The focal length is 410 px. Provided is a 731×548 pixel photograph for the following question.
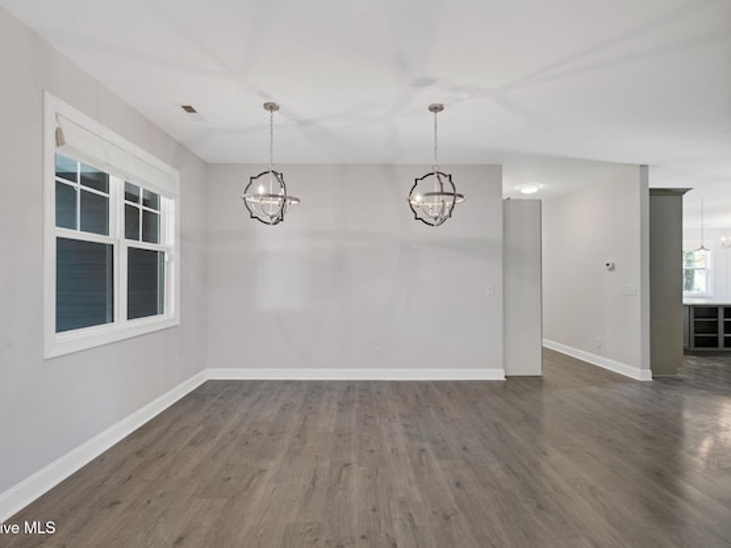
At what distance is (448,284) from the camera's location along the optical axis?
5.25 m

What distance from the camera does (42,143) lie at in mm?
2412

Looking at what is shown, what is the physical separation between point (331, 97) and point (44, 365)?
8.94ft

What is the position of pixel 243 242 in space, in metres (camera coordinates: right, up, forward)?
(-1.57, 0.41, 5.18)

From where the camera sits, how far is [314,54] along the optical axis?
8.60 feet

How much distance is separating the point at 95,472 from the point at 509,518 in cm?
260

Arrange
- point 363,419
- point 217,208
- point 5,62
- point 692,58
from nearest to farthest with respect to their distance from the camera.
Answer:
point 5,62
point 692,58
point 363,419
point 217,208

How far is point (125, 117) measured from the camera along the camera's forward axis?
3.30 m

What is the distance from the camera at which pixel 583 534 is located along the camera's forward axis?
209 centimetres

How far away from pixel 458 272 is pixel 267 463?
3.35m

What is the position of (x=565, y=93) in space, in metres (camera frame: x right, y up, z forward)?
(1.57, 1.42, 3.22)

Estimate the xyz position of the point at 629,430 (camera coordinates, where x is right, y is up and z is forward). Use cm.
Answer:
(224, -133, 352)

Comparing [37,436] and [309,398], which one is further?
[309,398]

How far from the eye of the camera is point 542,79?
9.81 ft

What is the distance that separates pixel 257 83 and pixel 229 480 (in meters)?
2.78

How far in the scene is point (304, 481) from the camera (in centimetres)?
257

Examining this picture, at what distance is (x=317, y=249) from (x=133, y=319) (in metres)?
2.32

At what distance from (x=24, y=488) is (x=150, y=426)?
122 centimetres

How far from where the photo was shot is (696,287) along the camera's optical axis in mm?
10819

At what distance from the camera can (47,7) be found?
2.15 meters

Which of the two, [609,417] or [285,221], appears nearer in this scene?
[609,417]

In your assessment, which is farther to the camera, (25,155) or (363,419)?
(363,419)

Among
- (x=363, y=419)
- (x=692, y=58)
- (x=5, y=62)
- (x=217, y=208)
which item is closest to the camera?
(x=5, y=62)
